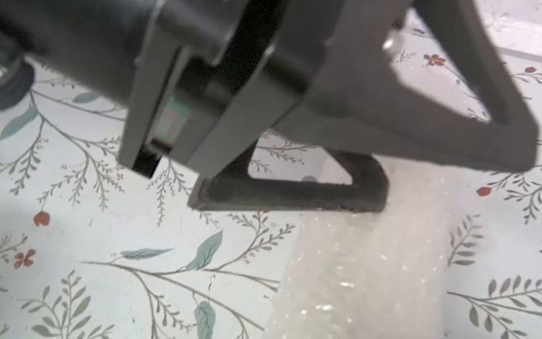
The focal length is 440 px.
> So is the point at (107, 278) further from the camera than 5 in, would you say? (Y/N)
Y.
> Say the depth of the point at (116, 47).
4.2 in from the camera.
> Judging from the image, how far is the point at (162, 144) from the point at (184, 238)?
I get 5.4 in.
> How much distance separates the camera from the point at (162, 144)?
The depth is 5.2 in.
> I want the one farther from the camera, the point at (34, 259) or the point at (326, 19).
The point at (34, 259), by depth.
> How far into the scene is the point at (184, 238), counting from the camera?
Its depth is about 10.2 in.
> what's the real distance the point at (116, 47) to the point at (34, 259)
My estimate is 7.5 in.
